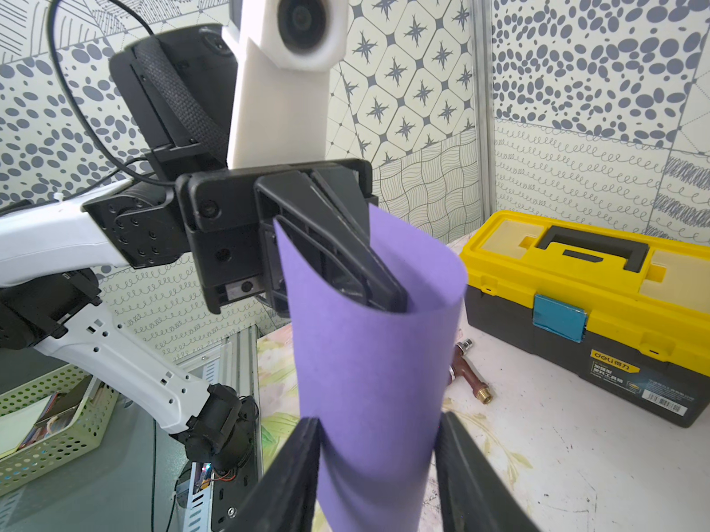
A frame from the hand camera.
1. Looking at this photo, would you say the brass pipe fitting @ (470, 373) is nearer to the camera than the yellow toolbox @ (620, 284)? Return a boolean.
false
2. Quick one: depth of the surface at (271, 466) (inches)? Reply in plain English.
In camera coordinates, the surface at (271, 466) has a depth of 2.9 inches.
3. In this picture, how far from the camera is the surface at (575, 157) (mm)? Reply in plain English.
The camera sees the surface at (575, 157) at a depth of 560 millimeters.
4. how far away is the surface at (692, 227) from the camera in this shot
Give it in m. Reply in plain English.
In camera coordinates, the surface at (692, 227) has a depth of 0.421 meters.
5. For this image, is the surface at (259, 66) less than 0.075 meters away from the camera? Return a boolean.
false
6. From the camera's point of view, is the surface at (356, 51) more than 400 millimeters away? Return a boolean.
true
